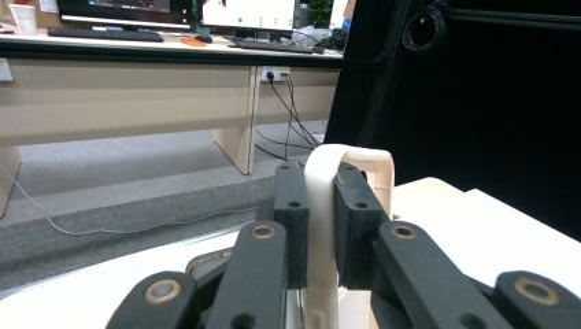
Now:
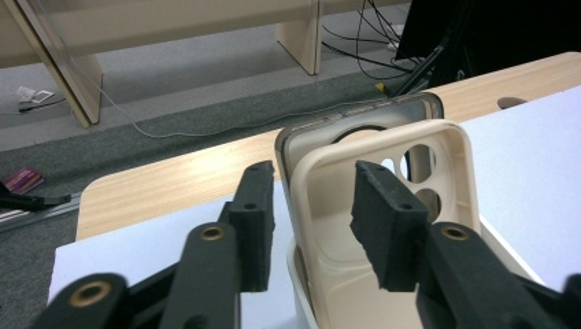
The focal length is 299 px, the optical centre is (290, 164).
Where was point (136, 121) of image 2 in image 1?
[52, 215]
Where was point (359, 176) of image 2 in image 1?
on the gripper
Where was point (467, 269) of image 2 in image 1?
on the gripper
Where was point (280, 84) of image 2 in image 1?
[214, 181]
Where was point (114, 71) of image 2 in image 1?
[36, 161]
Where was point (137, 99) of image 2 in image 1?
[58, 191]
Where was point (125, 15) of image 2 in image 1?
[63, 113]
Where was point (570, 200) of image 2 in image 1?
hidden
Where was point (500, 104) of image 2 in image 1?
hidden
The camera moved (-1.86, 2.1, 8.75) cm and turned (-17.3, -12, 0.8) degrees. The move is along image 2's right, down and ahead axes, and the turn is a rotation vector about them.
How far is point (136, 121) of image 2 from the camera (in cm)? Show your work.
In image 1: (52, 215)
Lens distortion: small
With the camera's turn undone = (52, 215) rotated by (17.3, 12, -0.8) degrees = (142, 126)
Shift in x = 142 − 136 = 6 px, too small to triangulate
Depth ≈ 150.1 cm
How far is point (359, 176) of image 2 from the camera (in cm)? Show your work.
In image 1: it moves with the camera, so can't triangulate
Depth ≈ 9.6 cm
